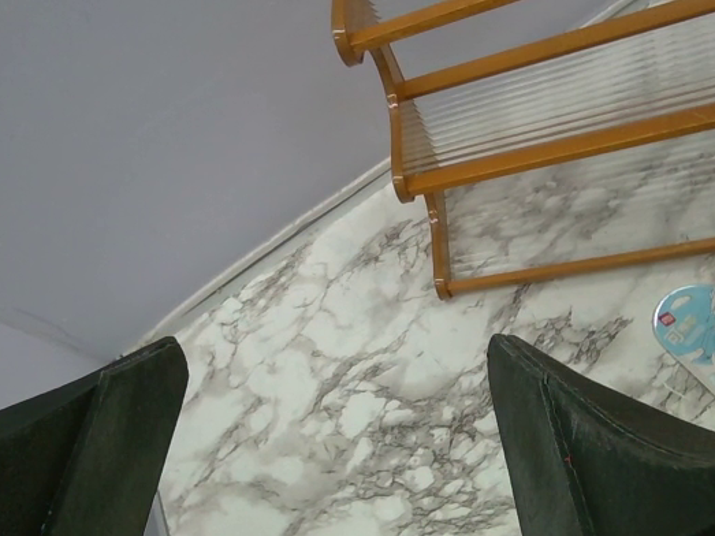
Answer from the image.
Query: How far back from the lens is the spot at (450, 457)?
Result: That's 525 mm.
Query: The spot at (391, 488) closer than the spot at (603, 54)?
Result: Yes
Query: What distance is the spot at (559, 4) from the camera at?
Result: I'd estimate 673 mm.
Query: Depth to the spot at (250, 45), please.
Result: The depth is 559 mm.
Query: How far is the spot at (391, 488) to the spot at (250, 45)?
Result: Around 476 mm, point to point.
